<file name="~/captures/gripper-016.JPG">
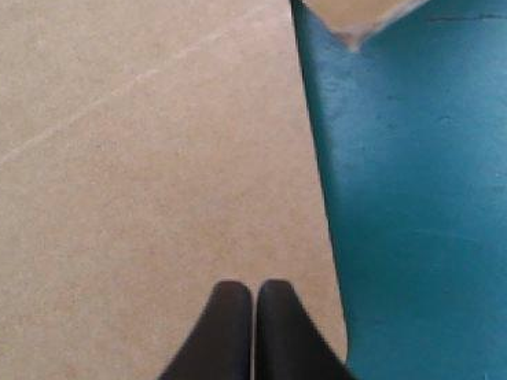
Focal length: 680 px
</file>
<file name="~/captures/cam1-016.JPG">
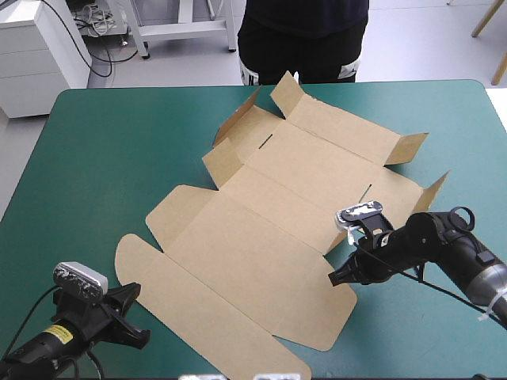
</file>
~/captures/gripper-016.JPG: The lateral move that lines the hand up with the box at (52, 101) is 2.2 inches left.
